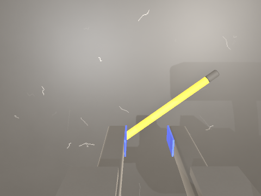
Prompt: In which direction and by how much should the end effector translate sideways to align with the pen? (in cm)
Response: 3.2 cm right, approximately.

